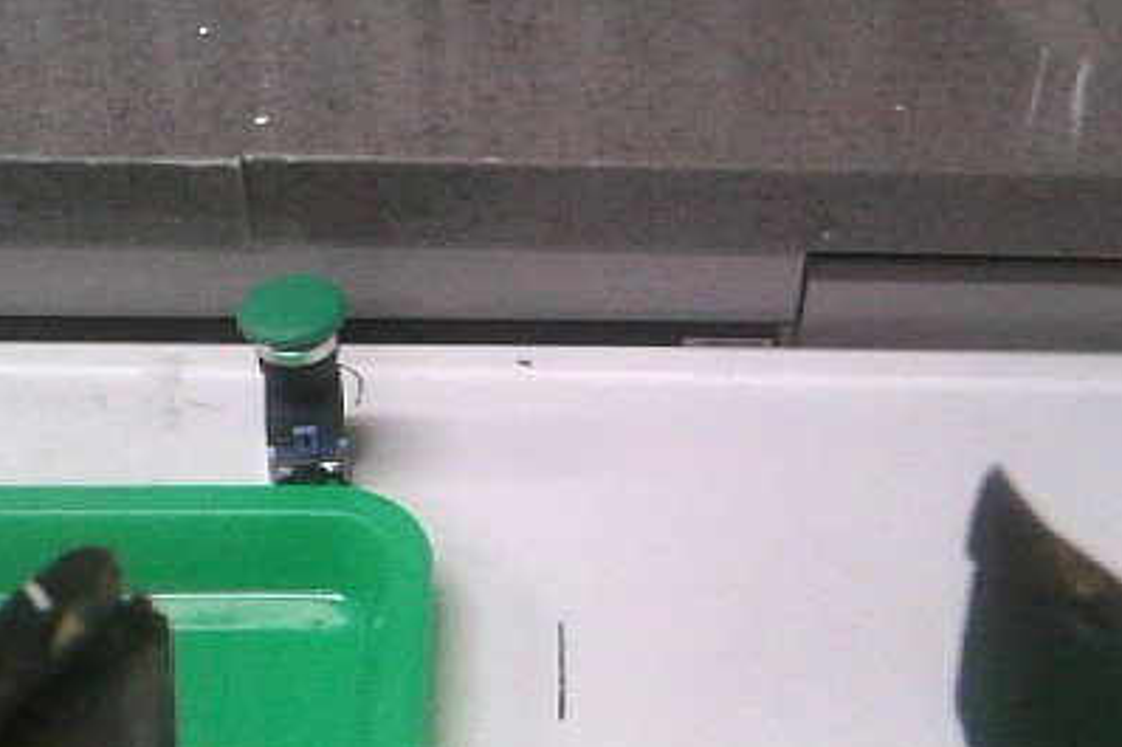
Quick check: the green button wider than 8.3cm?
no

